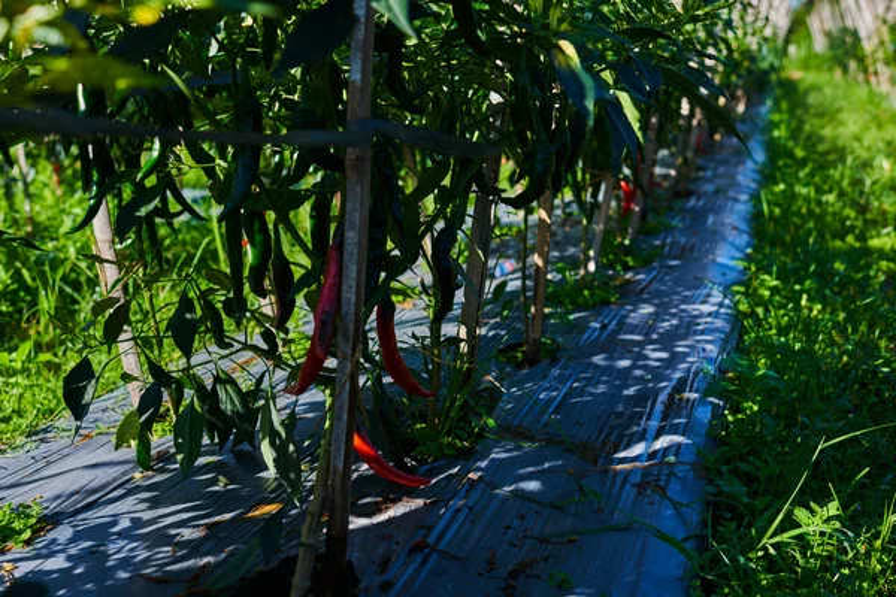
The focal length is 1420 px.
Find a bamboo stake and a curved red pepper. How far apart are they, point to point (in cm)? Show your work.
Bamboo stake: at (477, 264), depth ≈ 163.0 cm
Curved red pepper: at (321, 323), depth ≈ 119.9 cm
Difference in the image plane ≈ 15.2 cm
Depth difference = 163.0 - 119.9 = 43.1 cm
Straight-line distance = sqrt(difference in the image plane^2 + depth difference^2) = sqrt(15.2^2 + 43.1^2) = 45.7 cm
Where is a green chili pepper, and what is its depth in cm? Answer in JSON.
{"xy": [378, 218], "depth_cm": 123.2}
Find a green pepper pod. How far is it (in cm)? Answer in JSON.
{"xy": [245, 155], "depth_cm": 114.8}
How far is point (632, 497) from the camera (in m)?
1.59
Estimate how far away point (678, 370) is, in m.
2.03
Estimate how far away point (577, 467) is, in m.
1.65
